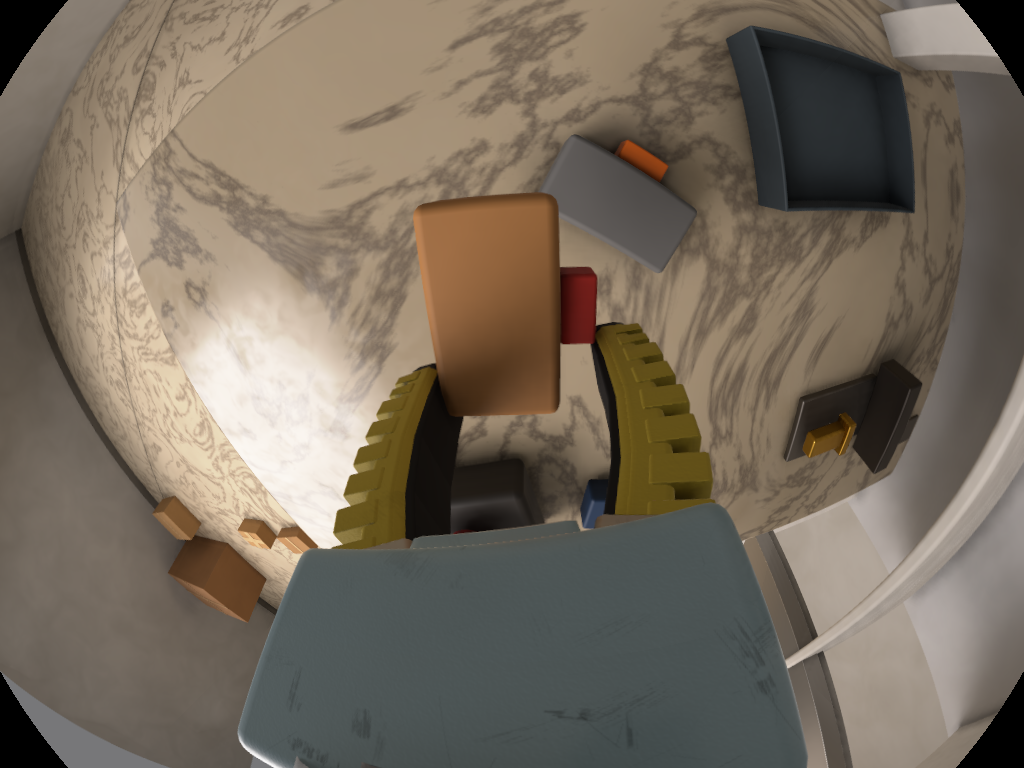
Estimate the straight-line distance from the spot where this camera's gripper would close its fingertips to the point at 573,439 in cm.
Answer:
18.5

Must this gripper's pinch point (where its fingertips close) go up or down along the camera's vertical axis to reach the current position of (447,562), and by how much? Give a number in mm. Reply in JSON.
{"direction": "down", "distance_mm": 29}

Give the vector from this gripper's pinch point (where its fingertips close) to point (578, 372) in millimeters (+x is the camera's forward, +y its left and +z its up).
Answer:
(133, -48, 8)

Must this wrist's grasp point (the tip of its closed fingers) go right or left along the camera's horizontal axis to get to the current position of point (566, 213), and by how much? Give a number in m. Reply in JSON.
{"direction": "right", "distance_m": 0.027}

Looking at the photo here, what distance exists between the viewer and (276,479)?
0.37m

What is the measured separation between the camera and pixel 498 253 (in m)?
0.10

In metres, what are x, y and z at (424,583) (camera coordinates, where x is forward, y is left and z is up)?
(0.047, 0.013, -0.030)

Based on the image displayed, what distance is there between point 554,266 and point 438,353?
1.94 inches

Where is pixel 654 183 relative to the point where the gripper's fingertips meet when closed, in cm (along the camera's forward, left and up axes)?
(3.0, -7.8, 11.4)

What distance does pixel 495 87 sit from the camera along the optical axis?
0.17 meters

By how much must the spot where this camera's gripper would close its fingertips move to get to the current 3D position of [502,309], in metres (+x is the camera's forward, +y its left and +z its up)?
(-0.029, 0.007, 0.023)

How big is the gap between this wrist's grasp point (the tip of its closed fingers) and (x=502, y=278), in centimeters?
4.7

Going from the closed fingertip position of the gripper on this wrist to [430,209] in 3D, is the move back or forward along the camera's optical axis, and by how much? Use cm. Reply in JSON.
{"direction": "back", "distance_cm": 4.5}

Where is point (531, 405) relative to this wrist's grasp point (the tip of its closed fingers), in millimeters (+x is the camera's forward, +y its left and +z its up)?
(-9, -3, -9)

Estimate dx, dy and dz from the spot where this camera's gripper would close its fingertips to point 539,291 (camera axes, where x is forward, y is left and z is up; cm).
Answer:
(-3.3, -0.5, 2.8)

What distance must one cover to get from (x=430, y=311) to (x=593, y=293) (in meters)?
0.06

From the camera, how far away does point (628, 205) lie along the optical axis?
179 mm

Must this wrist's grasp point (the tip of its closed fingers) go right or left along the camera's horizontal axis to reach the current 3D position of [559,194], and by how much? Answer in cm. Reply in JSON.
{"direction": "right", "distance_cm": 2.3}

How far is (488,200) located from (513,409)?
0.244 ft

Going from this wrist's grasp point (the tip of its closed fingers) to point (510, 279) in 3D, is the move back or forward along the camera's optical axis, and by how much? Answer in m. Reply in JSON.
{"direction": "back", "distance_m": 0.034}
